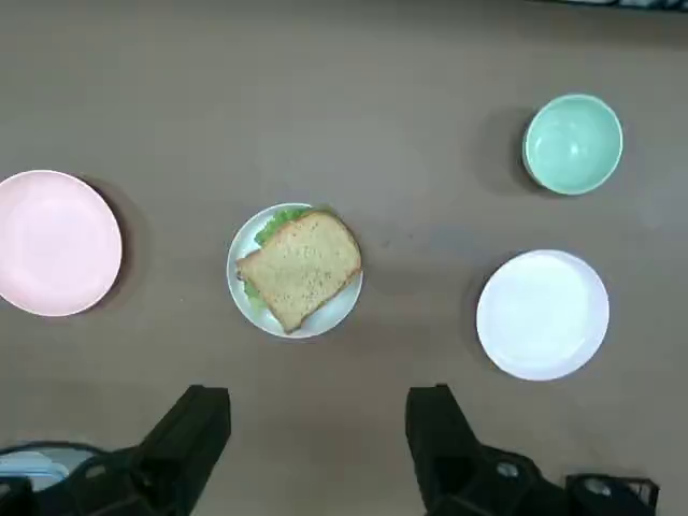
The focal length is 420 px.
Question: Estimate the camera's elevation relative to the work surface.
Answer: 57.8cm

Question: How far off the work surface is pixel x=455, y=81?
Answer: 0.0cm

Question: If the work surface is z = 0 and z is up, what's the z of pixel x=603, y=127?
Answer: 3.2cm

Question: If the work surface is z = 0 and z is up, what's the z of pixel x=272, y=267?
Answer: 6.4cm

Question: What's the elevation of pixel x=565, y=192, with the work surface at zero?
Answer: 2.8cm

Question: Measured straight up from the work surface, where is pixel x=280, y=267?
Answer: 6.6cm

